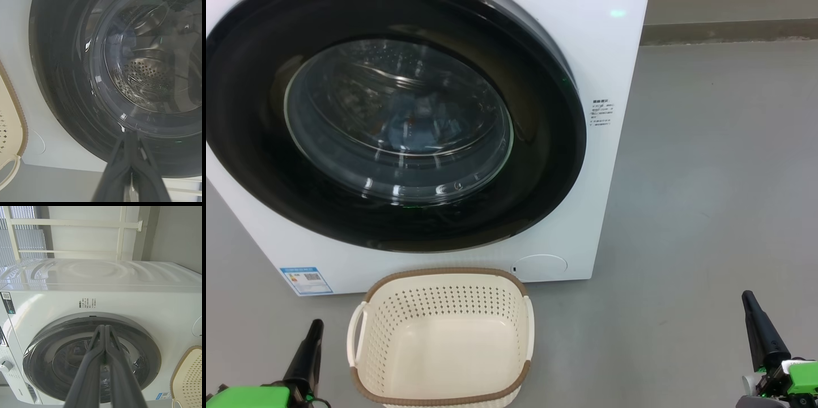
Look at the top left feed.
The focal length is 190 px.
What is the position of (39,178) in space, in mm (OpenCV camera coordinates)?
(-205, 263, 674)

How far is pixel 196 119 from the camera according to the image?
34.7cm

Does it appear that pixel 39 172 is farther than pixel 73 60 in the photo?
Yes

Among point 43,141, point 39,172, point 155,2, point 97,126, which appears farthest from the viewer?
point 39,172

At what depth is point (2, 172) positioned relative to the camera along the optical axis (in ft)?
1.320

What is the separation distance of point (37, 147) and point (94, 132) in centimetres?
21.7

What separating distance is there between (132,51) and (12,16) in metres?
0.215

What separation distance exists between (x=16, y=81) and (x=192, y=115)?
369mm

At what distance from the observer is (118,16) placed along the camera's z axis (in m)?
0.315

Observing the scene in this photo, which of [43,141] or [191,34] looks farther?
[43,141]

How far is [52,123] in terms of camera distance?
0.464m

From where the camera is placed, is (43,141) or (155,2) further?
(43,141)

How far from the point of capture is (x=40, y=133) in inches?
19.53

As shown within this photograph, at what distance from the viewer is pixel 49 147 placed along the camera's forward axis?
51.6 cm

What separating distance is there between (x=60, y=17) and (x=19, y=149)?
0.294 meters

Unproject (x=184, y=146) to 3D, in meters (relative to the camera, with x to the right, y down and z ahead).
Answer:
(0.166, 0.093, 0.353)

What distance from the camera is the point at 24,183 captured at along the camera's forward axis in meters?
0.614

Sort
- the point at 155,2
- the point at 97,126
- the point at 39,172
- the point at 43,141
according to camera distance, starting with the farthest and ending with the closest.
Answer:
the point at 39,172 > the point at 43,141 > the point at 97,126 > the point at 155,2

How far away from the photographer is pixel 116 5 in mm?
299

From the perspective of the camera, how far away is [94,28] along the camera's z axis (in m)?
0.321

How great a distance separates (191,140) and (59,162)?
1.176ft

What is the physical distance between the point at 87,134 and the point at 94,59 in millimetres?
149

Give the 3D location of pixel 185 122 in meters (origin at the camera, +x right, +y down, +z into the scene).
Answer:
(0.172, 0.045, 0.360)
